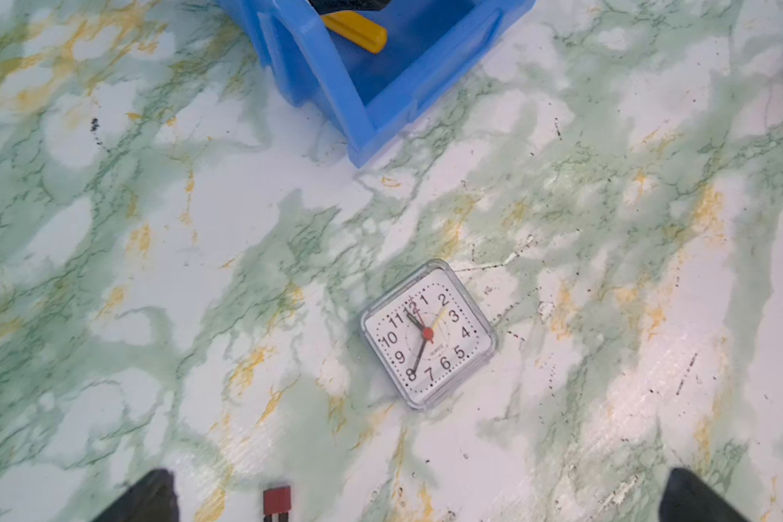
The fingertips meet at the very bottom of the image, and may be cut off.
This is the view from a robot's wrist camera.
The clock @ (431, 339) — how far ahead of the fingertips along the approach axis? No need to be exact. Approximately 15 centimetres
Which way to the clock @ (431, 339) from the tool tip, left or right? Right
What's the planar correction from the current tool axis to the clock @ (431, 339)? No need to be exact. Right by 1 centimetre / down by 9 centimetres
